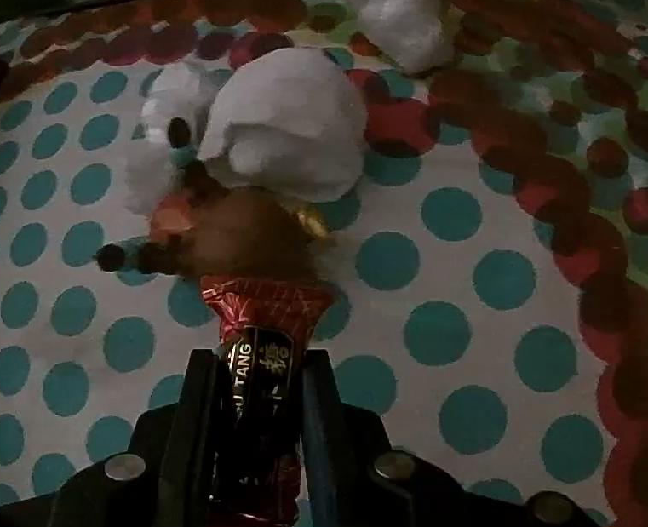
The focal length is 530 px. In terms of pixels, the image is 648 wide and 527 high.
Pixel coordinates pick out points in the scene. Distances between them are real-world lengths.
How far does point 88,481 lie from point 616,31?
0.30 meters

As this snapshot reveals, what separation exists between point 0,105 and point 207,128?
0.18 m

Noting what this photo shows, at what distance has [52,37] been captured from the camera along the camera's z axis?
0.980 feet

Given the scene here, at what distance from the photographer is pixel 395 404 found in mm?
179

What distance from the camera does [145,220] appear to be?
8.89 inches

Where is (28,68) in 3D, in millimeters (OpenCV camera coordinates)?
(-194, -129, 290)

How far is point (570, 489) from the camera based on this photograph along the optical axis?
0.514ft

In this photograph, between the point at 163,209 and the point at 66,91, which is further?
the point at 66,91

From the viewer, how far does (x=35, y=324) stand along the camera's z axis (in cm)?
21.3

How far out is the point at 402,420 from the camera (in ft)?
0.58

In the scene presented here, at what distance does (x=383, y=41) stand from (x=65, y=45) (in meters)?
0.21

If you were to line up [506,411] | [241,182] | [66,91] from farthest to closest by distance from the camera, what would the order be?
[66,91] → [241,182] → [506,411]

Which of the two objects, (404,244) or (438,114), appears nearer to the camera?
(404,244)

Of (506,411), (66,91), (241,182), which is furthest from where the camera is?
(66,91)

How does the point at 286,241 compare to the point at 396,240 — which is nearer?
the point at 286,241

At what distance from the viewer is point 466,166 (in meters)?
0.21

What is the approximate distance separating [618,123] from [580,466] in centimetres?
14.9

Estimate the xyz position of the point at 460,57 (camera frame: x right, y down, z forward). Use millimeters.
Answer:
(69, -99, 238)

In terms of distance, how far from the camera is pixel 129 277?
0.22m

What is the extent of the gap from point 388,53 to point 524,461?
0.18m

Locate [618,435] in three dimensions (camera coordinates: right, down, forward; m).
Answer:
(0.107, 0.062, 0.160)

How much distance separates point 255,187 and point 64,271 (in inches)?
4.12

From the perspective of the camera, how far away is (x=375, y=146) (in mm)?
224
